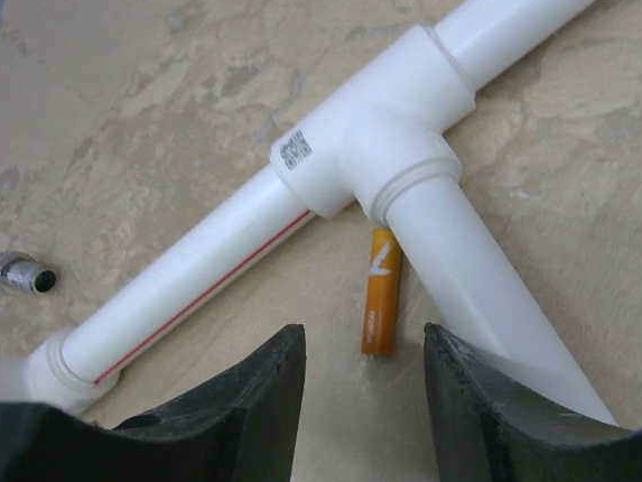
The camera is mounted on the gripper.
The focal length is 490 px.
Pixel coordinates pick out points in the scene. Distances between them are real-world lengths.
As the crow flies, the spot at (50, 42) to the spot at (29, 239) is 0.143 m.
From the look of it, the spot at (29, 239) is 0.299 m from the camera.
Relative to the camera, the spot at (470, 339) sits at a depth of 0.129 m.
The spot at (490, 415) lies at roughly 0.074 m from the camera.
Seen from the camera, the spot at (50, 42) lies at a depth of 0.348 m.
